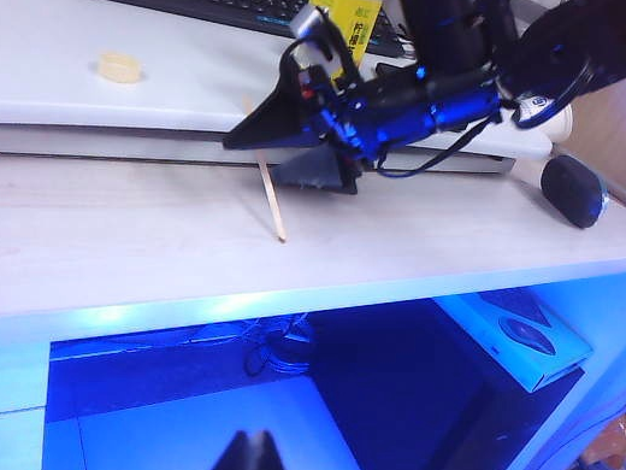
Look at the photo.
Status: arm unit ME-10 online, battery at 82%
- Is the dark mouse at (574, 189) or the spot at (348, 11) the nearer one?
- The spot at (348, 11) sits closer.
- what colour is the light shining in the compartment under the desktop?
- The light there is blue.
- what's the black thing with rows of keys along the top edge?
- It's a keyboard.
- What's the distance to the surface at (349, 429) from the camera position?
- 120.4cm or so.
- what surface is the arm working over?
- A pale desk with a raised white shelf
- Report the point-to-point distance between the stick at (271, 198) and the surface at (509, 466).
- Looks like 92.4cm.
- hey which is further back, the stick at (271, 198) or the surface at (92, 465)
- It would be the surface at (92, 465).
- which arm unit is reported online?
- ME-10
